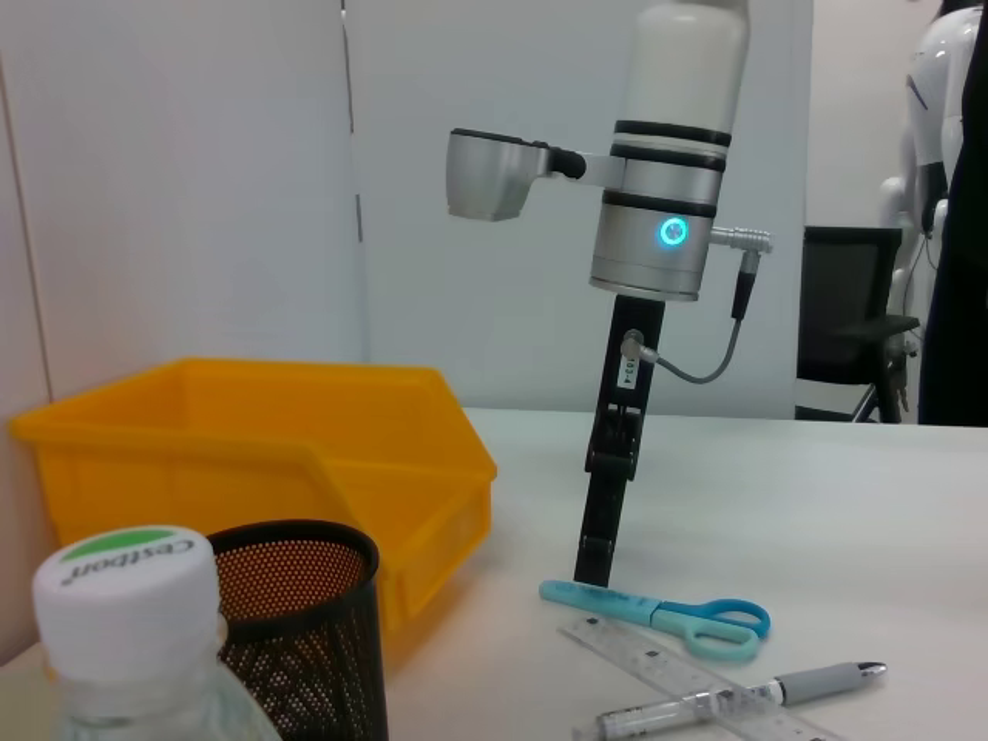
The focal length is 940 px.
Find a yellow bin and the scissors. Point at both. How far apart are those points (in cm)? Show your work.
Yellow bin: at (210, 446), depth ≈ 44.8 cm
Scissors: at (687, 621), depth ≈ 47.7 cm
Offset in the image plane ≈ 25.0 cm
Depth offset = 47.7 − 44.8 = 2.9 cm
Distance = √(offset in the image plane² + depth offset²) = √(25.0² + 2.9²) = 25.2 cm
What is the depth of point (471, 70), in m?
0.820
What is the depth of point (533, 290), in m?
0.862
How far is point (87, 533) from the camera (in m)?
0.500
